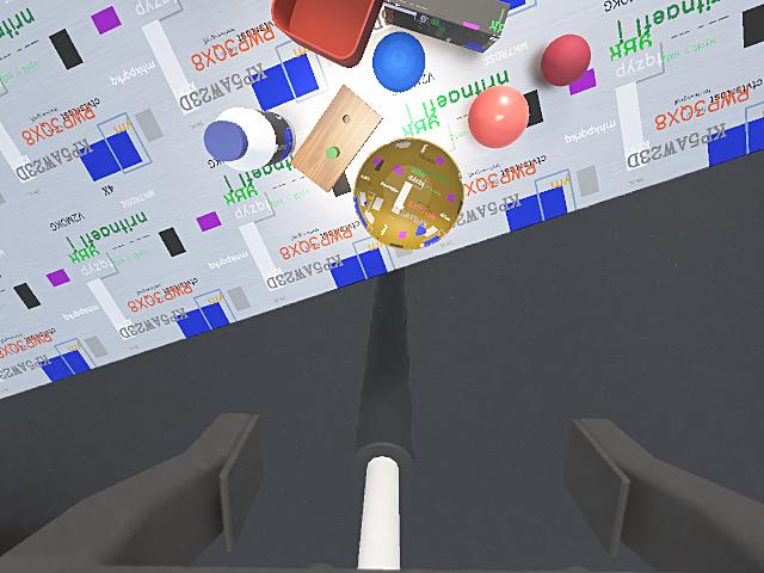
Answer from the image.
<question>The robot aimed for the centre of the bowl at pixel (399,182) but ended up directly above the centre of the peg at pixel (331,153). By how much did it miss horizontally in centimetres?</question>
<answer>9</answer>
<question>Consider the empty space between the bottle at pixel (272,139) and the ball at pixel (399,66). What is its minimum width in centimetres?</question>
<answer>10</answer>
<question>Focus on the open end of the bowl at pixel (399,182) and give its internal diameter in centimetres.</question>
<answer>11</answer>
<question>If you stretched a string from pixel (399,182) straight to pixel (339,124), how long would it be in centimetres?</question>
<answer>9</answer>
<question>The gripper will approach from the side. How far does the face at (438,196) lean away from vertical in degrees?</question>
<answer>54</answer>
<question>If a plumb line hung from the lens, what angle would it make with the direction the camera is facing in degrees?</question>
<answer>21</answer>
